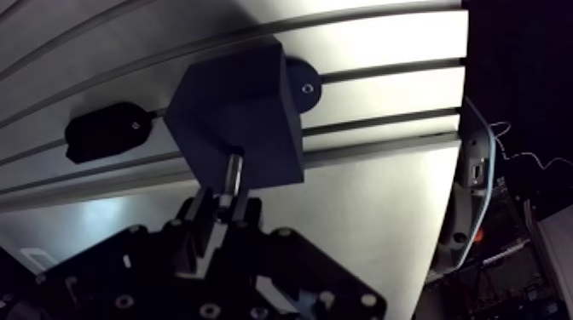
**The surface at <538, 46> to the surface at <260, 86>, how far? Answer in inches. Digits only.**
59.7

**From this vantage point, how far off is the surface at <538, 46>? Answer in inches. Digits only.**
41.2

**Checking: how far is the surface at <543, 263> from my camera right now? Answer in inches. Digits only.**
62.4

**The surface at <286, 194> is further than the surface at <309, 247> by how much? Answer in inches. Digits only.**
8.3

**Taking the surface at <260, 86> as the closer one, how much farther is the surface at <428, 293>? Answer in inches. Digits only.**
67.4

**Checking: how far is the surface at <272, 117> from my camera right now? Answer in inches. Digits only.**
7.4

